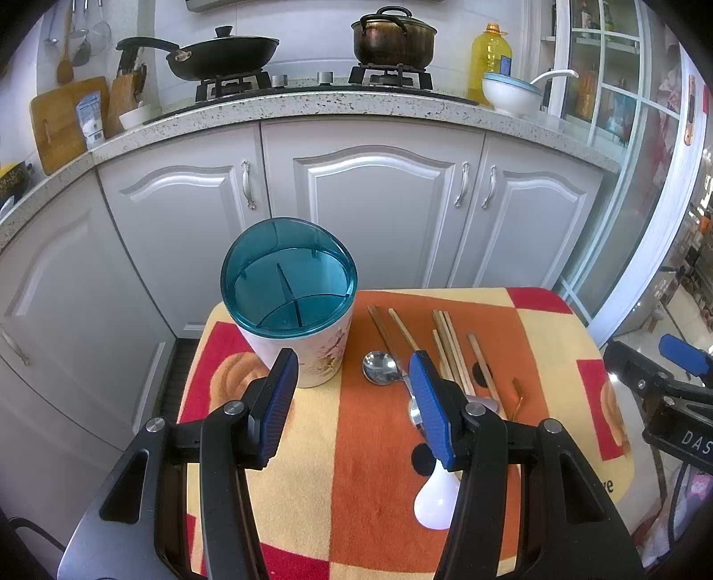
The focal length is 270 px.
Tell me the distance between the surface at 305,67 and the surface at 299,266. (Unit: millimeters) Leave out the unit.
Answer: 905
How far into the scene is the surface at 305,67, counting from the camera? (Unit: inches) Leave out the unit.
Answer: 28.9
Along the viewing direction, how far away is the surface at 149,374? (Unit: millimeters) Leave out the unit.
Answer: 659
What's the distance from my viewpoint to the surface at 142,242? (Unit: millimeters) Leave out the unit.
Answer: 559
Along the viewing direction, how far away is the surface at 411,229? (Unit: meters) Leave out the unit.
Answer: 0.608
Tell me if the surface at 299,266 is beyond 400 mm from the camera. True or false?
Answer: False
